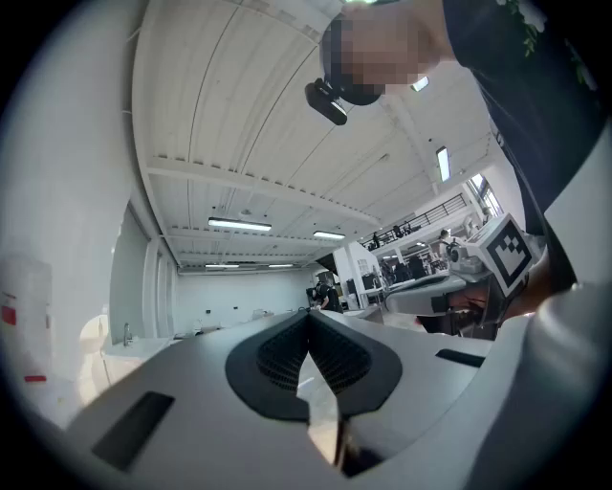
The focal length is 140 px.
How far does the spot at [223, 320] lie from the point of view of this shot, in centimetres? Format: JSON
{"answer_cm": 432.1}
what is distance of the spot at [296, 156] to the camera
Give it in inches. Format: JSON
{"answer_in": 73.7}
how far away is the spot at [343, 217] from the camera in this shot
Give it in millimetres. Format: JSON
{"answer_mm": 3982}
